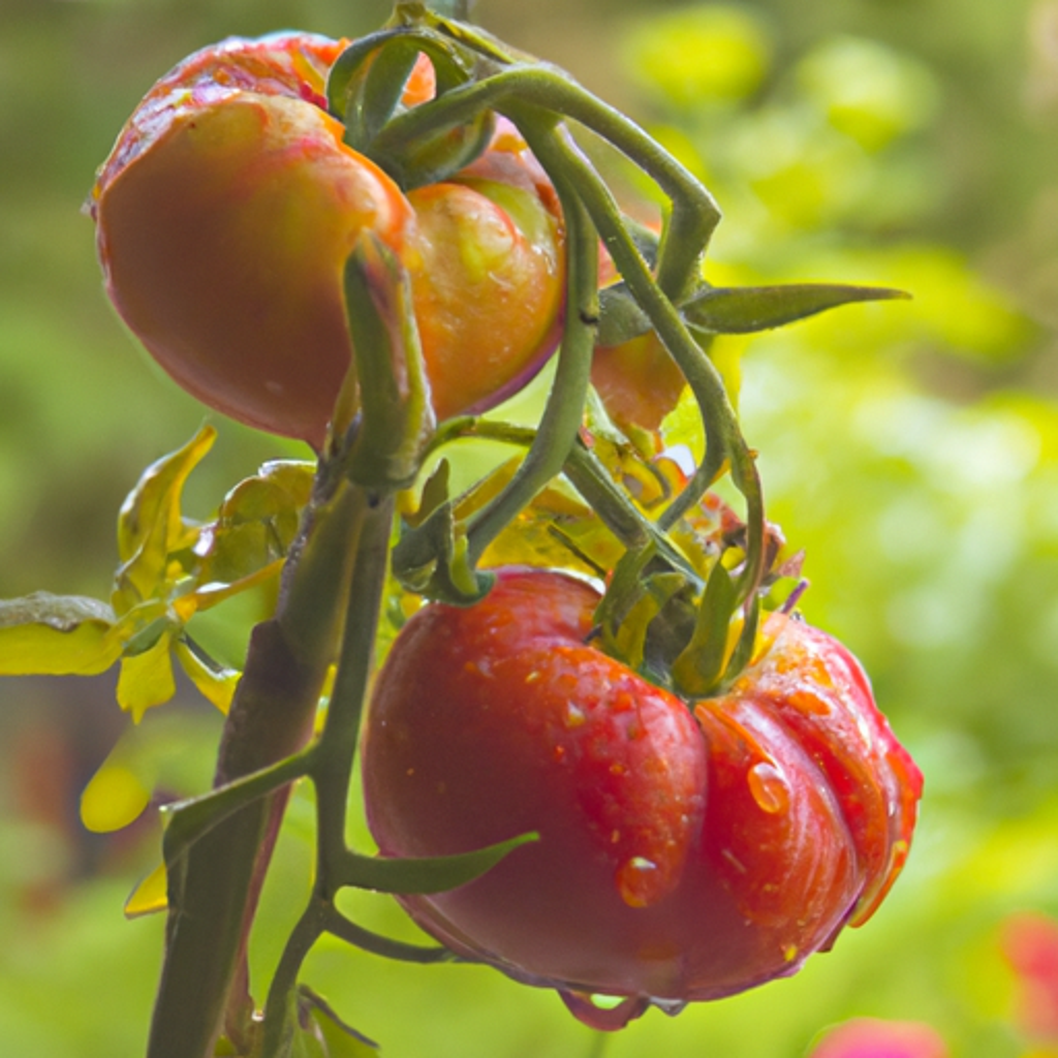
the spot at (269, 310) distance from lens - 0.304 m
distance from the orange unripe tomato at (286, 240) to the green leaf at (773, 304) - 0.084 m
the orange unripe tomato at (286, 240) distance to camera - 0.301 m
the ribbed heirloom tomato at (633, 800)–the cluster of tomatoes at (513, 664) distance - 0.031 m
3D dist the spot at (389, 815) to the spot at (492, 899) - 0.024 m
viewer distance to the cluster of tomatoes - 0.332 m
